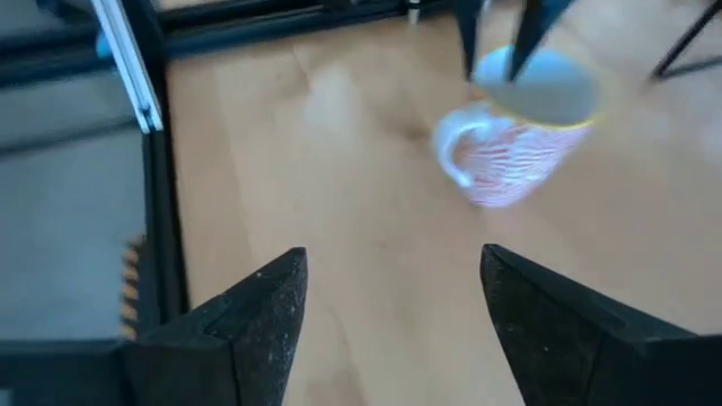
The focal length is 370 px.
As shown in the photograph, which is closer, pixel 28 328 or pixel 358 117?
pixel 28 328

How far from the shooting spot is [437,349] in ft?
0.804

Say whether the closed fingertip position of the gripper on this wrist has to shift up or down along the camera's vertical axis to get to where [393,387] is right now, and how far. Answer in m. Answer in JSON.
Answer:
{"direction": "down", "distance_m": 0.098}

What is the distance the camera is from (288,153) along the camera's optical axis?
13.34 inches

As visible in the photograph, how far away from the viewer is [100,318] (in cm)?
25.2

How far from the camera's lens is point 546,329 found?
0.075 metres

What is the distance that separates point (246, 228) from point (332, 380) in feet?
0.441

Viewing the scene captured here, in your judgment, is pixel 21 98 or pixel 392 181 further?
pixel 21 98

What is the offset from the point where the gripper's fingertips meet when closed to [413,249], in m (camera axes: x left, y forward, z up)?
(-0.031, 0.177, -0.017)

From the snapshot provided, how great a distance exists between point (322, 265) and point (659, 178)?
310 mm

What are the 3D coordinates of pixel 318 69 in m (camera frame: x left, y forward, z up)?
(0.047, 0.408, 0.151)

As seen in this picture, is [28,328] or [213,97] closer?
[28,328]

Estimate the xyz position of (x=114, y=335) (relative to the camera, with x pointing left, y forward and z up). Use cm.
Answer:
(16.6, 24.4, -8.8)

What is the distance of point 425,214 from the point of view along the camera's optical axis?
0.996ft

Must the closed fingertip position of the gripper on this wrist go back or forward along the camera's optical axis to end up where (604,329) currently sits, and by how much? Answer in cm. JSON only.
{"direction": "back", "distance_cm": 4.9}

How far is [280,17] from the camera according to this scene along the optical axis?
433 mm

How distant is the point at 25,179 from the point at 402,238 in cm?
33.4

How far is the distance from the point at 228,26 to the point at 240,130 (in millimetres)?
154

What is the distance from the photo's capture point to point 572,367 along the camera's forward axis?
0.221 ft

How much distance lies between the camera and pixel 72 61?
383 millimetres

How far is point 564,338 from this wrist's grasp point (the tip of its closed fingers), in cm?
4.9

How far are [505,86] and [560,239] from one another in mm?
137

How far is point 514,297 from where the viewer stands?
8.7 cm

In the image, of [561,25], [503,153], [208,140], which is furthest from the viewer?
[561,25]

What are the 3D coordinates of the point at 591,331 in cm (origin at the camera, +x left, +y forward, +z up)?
(-4.0, 6.2, -2.2)

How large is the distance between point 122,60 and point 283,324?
0.356 metres

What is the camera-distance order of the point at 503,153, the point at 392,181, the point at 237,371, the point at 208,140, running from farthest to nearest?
the point at 208,140
the point at 392,181
the point at 503,153
the point at 237,371
